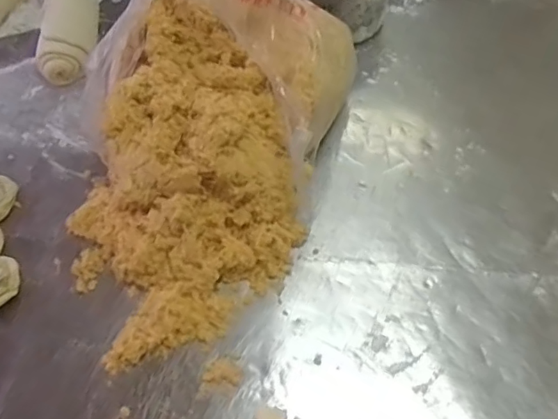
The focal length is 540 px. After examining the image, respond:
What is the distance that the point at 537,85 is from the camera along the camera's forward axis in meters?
0.661

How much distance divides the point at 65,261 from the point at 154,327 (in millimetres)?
124

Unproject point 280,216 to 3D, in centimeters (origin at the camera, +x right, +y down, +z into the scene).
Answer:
(0.1, 0.4, 53.1)

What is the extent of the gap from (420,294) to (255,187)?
187 mm

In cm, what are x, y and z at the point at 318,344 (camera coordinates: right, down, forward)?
(3.5, 11.9, 49.7)

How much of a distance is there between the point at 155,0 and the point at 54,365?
0.359 m

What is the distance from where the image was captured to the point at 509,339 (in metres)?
0.499

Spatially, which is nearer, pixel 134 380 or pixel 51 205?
pixel 134 380

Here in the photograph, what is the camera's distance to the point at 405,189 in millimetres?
585

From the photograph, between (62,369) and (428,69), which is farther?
(428,69)

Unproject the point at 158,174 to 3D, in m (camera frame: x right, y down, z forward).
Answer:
(-0.113, -0.035, 0.500)

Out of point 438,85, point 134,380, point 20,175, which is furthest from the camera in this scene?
point 438,85

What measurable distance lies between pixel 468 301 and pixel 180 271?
27.3cm

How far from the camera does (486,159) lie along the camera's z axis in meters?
0.597

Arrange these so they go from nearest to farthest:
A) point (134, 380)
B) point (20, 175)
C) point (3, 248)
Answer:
1. point (134, 380)
2. point (3, 248)
3. point (20, 175)

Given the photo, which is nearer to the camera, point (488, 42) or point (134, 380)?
point (134, 380)

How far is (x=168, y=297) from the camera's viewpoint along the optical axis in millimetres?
494

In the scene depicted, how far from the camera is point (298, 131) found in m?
0.481

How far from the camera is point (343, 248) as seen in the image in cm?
54.5

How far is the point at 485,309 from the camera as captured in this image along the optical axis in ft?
1.689

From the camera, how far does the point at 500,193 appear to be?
1.890ft

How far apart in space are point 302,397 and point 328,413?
0.025m

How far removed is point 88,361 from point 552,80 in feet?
2.031
